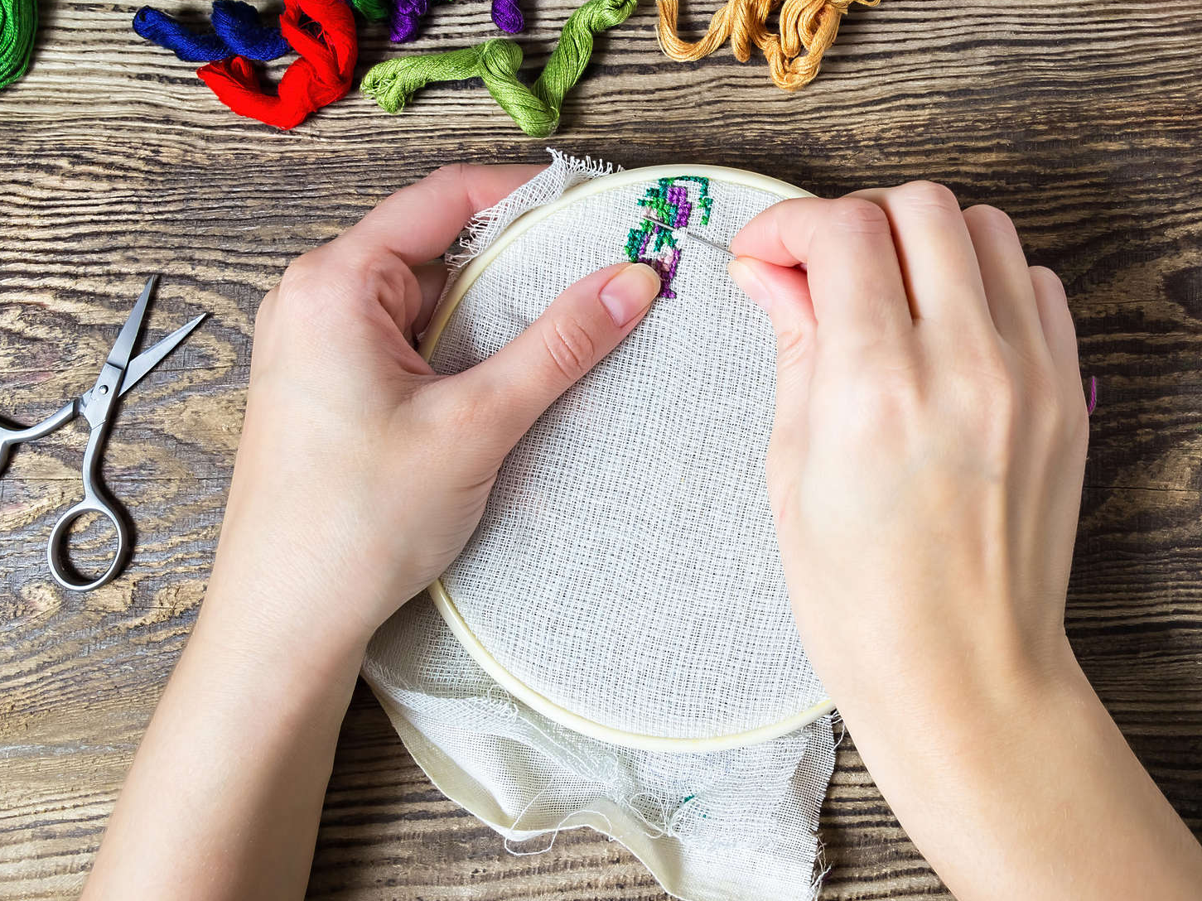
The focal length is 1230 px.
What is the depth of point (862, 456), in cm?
28.9
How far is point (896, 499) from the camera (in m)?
0.289
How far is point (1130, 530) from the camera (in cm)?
37.9
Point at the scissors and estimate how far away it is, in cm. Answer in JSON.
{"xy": [98, 436], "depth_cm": 37.7}
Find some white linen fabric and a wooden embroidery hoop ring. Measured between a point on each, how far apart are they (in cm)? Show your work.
White linen fabric: pixel (624, 575), depth ≈ 34.5 cm
Wooden embroidery hoop ring: pixel (436, 585), depth ≈ 34.8 cm
Gap in the image plane ≈ 5.3 cm
Depth gap = 34.8 - 34.5 = 0.3 cm
Distance = √(gap in the image plane² + depth gap²) = √(5.3² + 0.3²) = 5.3 cm
